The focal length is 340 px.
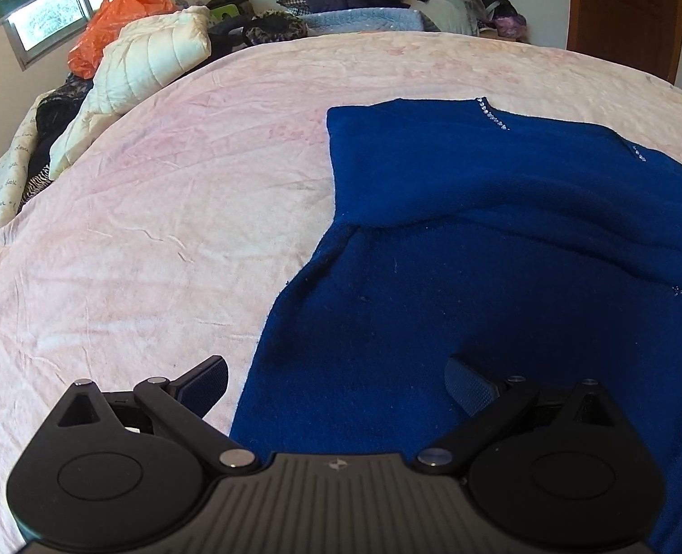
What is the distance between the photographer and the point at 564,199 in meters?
0.191

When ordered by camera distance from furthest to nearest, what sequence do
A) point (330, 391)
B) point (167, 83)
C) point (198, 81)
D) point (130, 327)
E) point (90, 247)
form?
point (167, 83), point (198, 81), point (90, 247), point (130, 327), point (330, 391)

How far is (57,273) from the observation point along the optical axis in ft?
0.838

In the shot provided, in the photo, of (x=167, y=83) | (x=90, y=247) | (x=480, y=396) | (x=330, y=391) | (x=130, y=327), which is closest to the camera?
(x=480, y=396)

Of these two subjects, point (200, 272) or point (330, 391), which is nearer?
point (330, 391)

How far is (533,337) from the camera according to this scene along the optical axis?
15.7 centimetres

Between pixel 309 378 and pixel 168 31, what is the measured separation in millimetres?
788

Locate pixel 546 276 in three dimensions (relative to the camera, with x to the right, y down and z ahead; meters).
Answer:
(0.124, -0.001, 0.177)

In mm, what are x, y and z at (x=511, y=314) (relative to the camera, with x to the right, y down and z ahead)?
(93, 21, 168)

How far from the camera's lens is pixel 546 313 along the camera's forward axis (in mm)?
164

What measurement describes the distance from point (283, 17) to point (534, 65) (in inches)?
21.82

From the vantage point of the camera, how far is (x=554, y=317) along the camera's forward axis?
0.528 feet

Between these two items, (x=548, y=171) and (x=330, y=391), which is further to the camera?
(x=548, y=171)

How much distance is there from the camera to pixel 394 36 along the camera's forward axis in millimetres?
507

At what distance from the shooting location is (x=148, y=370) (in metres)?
0.186

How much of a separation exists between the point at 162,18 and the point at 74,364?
2.771 feet

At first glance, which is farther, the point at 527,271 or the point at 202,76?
the point at 202,76

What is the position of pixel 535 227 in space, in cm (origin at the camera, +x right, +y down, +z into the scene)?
(12.7, -3.2, 19.5)

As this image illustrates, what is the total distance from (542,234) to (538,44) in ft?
7.603

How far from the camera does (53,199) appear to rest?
383 millimetres

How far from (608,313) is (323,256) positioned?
0.595 feet

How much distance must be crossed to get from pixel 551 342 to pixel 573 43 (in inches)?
95.10

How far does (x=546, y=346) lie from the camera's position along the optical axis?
0.152 meters
